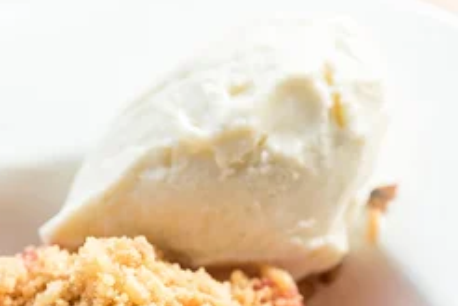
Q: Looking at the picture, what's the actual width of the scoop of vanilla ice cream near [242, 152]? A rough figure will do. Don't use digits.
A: Forty-six millimetres.
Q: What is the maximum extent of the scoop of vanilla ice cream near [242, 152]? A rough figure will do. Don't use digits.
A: Seventy millimetres.
